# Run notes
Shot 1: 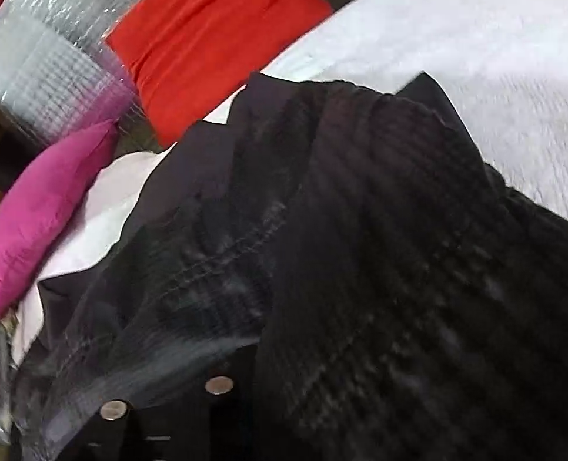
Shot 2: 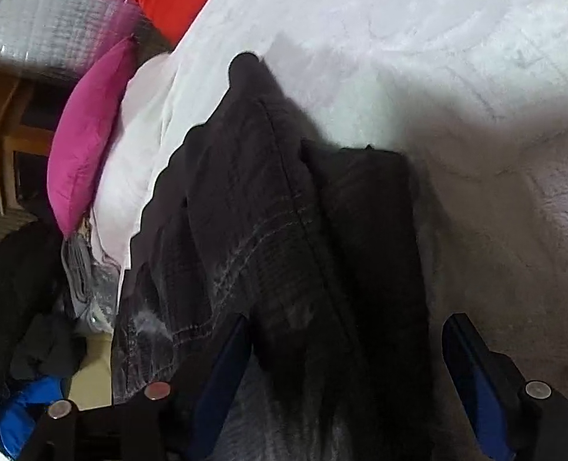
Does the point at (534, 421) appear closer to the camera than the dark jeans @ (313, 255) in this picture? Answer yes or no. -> yes
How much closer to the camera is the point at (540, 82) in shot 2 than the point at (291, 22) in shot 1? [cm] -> 43.1 centimetres
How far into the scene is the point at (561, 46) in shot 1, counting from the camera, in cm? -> 14.6 centimetres
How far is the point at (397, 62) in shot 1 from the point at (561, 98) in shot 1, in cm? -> 14.5 centimetres
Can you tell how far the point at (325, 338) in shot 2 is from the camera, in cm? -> 10.9 centimetres
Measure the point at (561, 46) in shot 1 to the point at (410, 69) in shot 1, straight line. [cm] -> 11.2 centimetres
